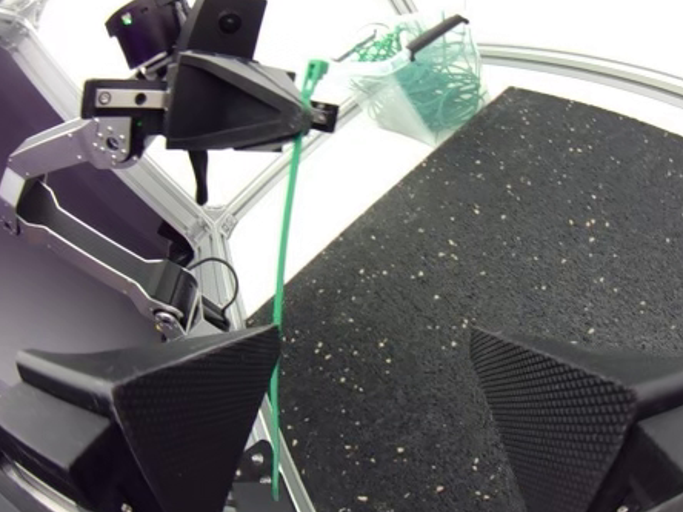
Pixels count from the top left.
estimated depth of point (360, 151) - 66.0 cm
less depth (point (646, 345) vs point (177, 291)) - Point (646, 345)
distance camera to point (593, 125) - 34.7 cm
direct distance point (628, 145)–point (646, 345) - 25.2 cm
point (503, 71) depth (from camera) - 55.8 cm
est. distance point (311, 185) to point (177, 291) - 37.3 cm
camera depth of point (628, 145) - 29.8 cm
